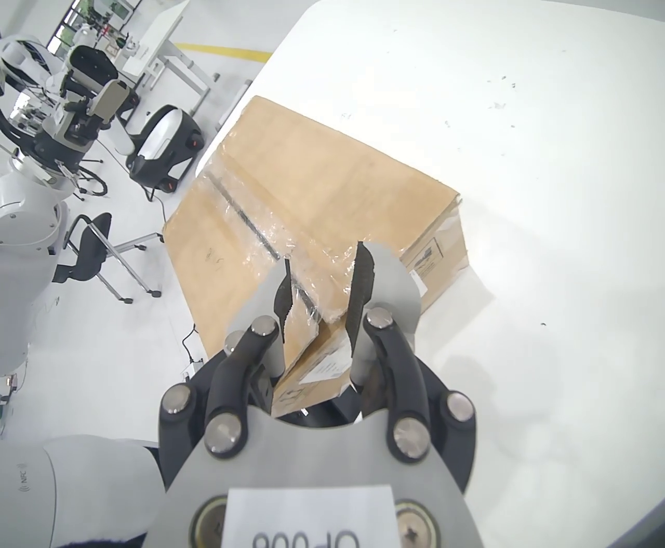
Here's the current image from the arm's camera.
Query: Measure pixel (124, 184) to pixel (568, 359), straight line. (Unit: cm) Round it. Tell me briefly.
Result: Roughly 386 cm in a straight line.
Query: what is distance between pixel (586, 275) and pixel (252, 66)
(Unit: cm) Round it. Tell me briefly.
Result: I get 261 cm.
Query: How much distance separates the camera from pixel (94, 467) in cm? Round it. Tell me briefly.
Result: About 34 cm from the camera.
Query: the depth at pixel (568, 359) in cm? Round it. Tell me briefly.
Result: 21 cm from the camera.
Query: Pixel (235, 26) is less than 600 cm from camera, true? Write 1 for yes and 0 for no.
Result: 1
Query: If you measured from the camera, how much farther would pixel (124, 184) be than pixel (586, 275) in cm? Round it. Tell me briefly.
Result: Looks like 267 cm.
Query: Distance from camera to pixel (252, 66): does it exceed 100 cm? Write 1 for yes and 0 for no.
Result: 1
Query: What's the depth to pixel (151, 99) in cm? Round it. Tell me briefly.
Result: Estimated at 327 cm.
